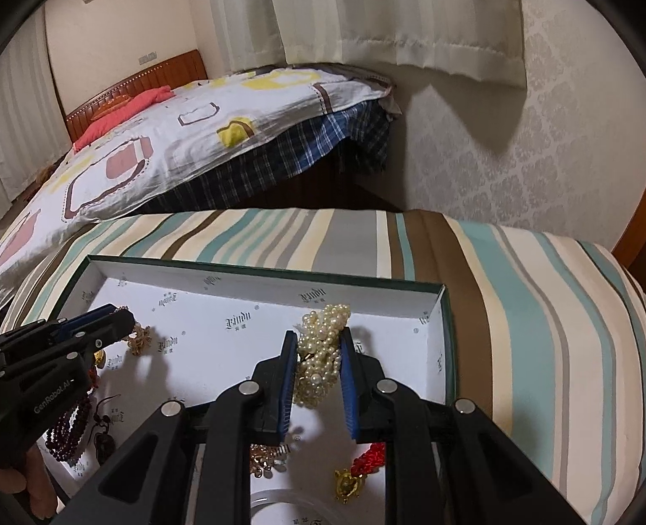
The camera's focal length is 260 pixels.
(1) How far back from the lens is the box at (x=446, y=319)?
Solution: 12.2 centimetres
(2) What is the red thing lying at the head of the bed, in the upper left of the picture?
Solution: A red pillow or cushion
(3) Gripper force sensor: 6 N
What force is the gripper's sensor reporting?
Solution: 6 N
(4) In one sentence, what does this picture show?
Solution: A two-fingered gripper is picking up beaded jewelry from a white-lined box in a bedroom.
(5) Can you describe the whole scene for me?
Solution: A shallow box with a white printed lining sits on a striped cloth and holds several pieces of jewelry. A black gripper reaches in and has a cluster of pearl-like beads between its blue-lined fingers. Behind it are a bed with a patterned cover, pale curtains and a wallpapered wall.
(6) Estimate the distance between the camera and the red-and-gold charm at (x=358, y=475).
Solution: 9.3 centimetres
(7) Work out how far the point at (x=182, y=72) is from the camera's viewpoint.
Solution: 161.0 centimetres
